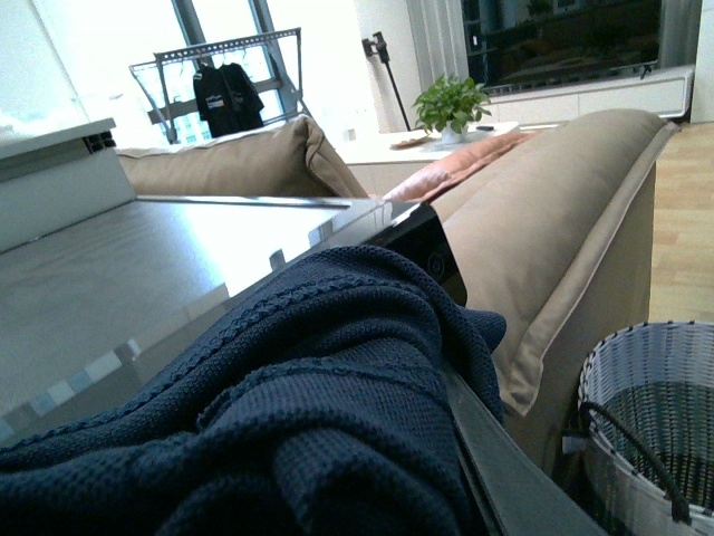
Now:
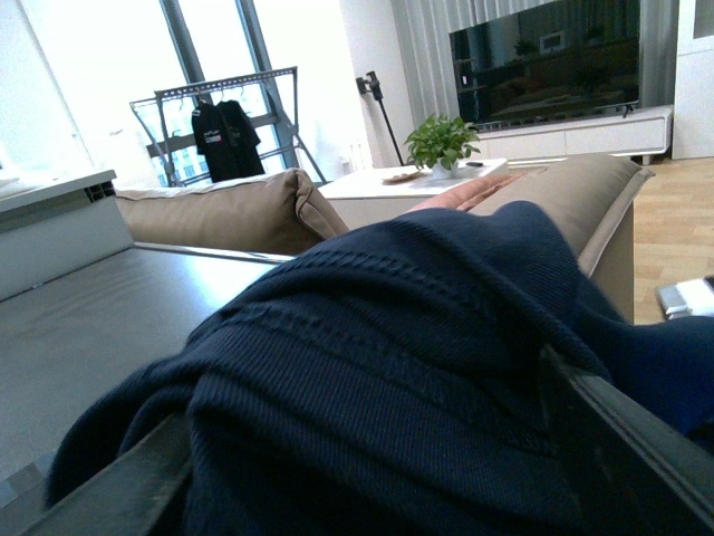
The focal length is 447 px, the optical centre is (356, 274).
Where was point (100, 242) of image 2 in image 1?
[101, 196]
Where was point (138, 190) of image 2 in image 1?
[140, 148]
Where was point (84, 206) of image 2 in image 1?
[83, 156]
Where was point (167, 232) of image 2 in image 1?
[171, 189]
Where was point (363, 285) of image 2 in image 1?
moved
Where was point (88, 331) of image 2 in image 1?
[89, 276]
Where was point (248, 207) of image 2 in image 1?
[255, 160]
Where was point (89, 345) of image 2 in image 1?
[90, 289]
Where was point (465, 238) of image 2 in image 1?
moved
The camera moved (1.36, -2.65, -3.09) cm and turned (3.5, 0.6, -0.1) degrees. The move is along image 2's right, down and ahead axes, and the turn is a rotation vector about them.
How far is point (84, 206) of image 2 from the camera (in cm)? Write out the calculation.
Same point in image 1: (83, 156)
Lens distortion: small
Without the rotation = (83, 156) rotated by (-3.5, -0.6, 0.1) degrees = (81, 184)
Disparity in y = 184 - 206 = -22 px
Pixels from centre = 184 - 274 = -90 px
Depth = (focal length * move down - pixels from centre * move ahead) / disparity = (447 * (-2.65) - (-90) * (-3.09)) / (-22) = (-1184.55 - 278.1) / (-22) = -1462.65 / (-22) = 66.5 cm
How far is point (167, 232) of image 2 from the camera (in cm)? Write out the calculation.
Same point in image 1: (171, 189)
Lens distortion: small
Without the rotation = (171, 189) rotated by (-3.5, -0.6, 0.1) degrees = (167, 216)
Disparity in y = 216 - 232 = -16 px
Pixels from centre = 216 - 274 = -58 px
Depth = (focal length * move down - pixels from centre * move ahead) / disparity = (447 * (-2.65) - (-58) * (-3.09)) / (-16) = (-1184.55 - 179.22) / (-16) = -1363.77 / (-16) = 85.2 cm
